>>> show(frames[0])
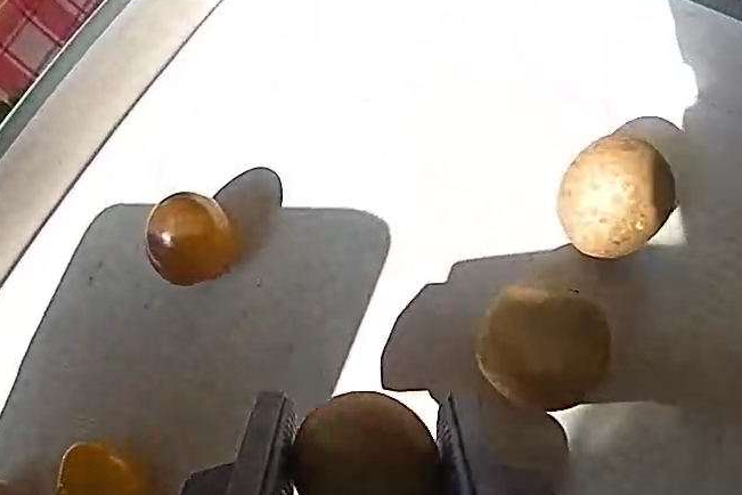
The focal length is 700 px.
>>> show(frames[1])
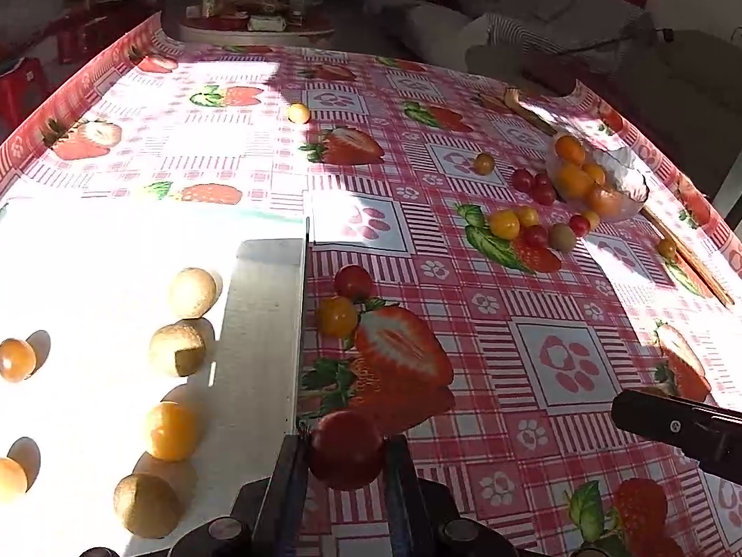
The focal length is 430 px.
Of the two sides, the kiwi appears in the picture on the left.
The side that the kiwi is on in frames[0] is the right.
